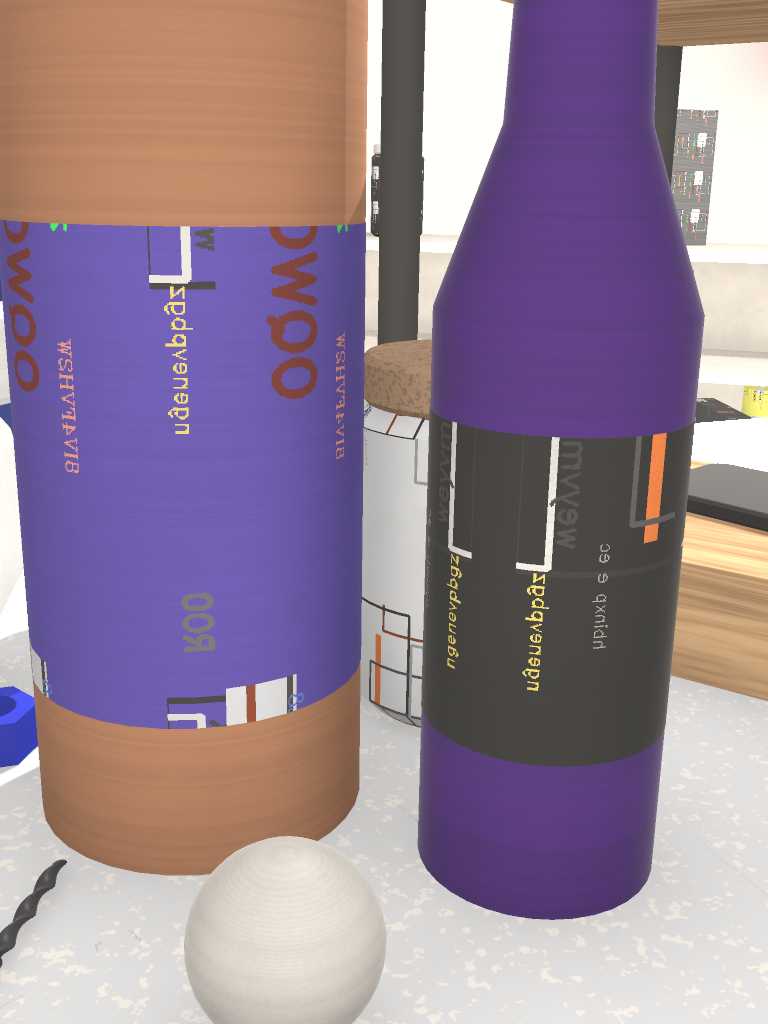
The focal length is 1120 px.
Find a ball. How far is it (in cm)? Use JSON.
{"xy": [285, 936], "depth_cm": 20.3}
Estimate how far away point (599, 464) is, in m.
0.23
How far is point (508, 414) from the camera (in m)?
0.23
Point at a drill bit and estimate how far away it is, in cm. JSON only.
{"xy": [29, 907], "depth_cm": 25.7}
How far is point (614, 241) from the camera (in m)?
0.22
